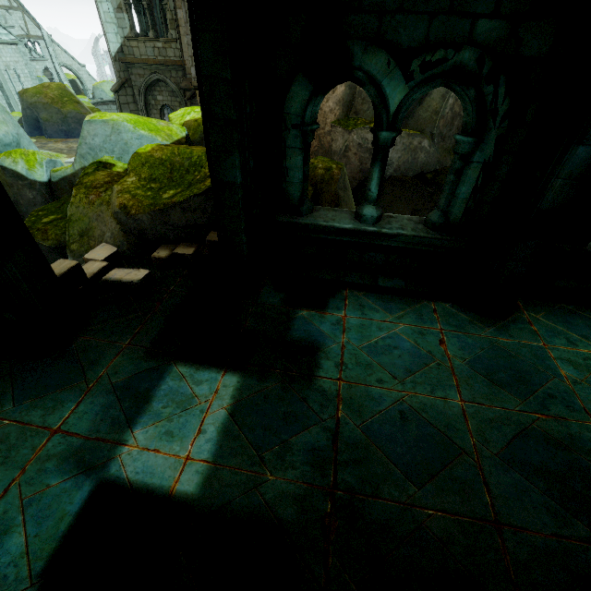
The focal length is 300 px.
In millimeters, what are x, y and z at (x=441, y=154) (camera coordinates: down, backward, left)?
(-4550, -9547, -4729)

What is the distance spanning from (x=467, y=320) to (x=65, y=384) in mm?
5082

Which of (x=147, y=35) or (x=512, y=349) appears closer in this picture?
(x=512, y=349)

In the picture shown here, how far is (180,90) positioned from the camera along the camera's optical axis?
1516 centimetres

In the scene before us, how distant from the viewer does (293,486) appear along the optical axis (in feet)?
8.27

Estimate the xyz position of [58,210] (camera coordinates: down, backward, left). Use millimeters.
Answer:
(-1838, -6359, 5097)

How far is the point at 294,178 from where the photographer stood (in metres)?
4.14

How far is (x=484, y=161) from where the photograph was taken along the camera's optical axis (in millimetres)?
3609

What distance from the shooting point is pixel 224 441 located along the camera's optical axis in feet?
9.14

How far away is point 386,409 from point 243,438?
58.6 inches

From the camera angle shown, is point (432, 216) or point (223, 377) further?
point (432, 216)

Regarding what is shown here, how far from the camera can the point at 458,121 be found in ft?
30.3

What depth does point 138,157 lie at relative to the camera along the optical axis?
5758mm

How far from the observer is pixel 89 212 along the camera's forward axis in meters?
5.34

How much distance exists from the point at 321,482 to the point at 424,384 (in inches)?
62.8

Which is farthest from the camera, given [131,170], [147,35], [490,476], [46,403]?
[147,35]

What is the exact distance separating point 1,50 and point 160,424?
45517 mm

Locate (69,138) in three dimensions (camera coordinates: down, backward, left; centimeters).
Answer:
(-1246, -2339, 1787)

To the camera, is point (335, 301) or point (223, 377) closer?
point (223, 377)

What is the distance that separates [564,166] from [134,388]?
5.16 meters

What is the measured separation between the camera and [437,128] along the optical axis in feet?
29.6

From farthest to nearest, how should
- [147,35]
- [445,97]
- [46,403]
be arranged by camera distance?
[147,35] → [445,97] → [46,403]

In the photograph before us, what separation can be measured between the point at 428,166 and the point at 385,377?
8.67m
